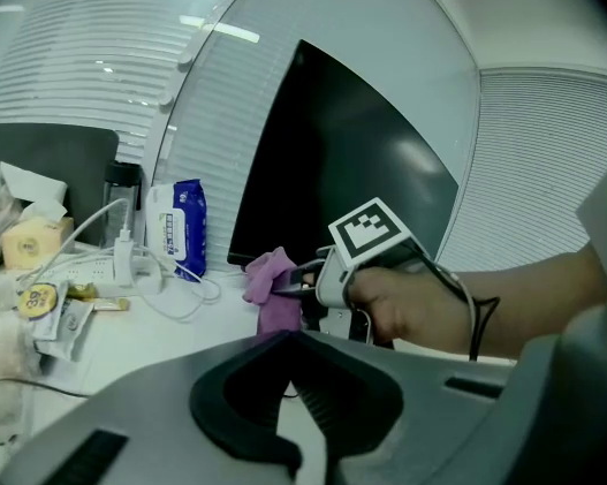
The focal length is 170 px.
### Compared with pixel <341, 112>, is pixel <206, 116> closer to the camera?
Nope.

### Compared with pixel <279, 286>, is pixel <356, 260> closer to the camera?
Yep.

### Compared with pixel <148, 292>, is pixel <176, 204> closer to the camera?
Nope.

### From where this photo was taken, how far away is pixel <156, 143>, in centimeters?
24.9 cm.

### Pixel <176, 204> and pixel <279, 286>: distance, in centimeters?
23.8 cm.

